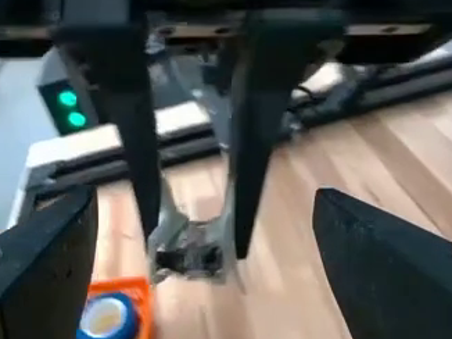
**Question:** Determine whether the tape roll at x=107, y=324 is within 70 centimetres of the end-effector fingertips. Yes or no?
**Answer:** Yes

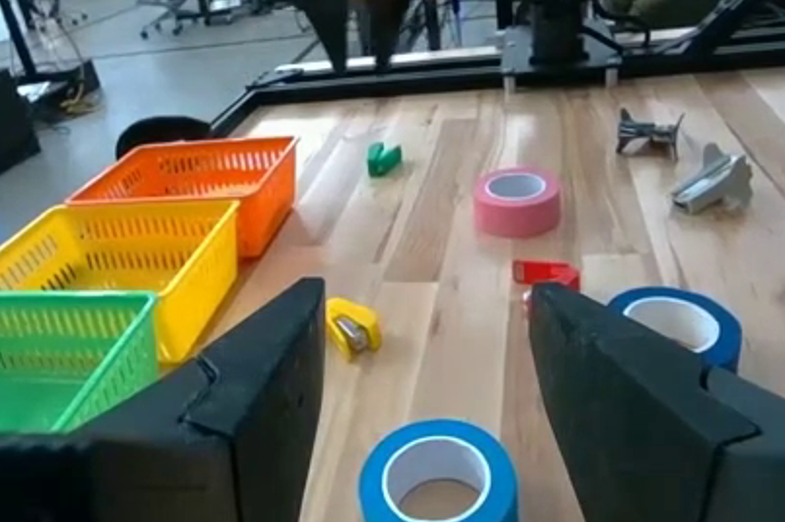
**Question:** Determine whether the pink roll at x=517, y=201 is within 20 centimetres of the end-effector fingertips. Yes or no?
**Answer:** No

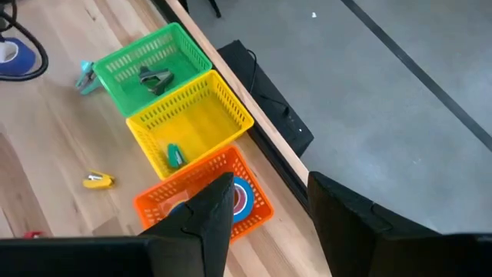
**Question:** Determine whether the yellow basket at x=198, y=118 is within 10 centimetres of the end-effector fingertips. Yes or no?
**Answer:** No

